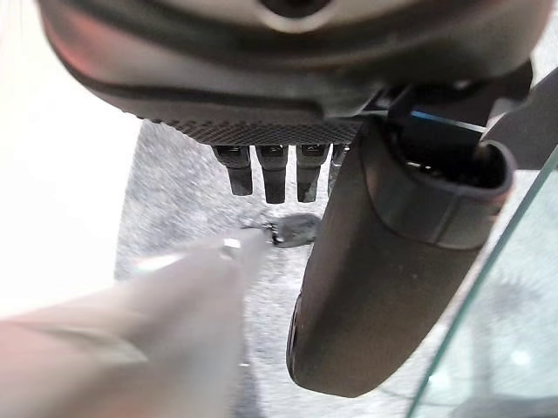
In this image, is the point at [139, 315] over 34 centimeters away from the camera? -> No.
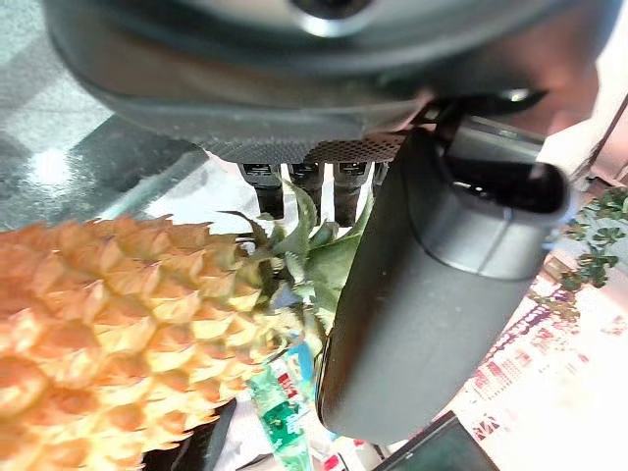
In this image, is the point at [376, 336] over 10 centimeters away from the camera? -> No.
